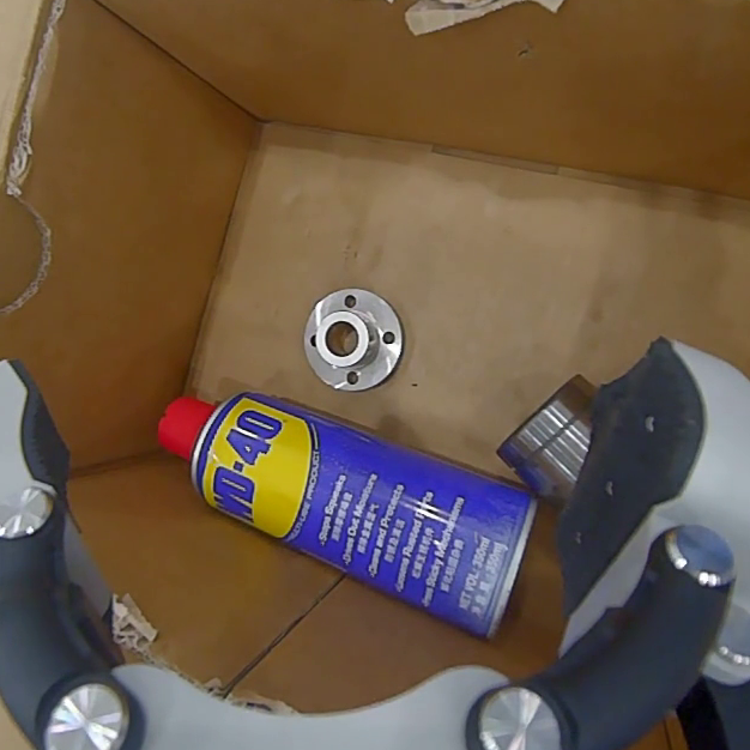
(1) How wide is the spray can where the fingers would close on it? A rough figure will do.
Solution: about 0.06 m
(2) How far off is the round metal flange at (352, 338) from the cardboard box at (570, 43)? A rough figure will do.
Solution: about 0.19 m
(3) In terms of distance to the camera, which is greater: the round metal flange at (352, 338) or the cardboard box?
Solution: the round metal flange
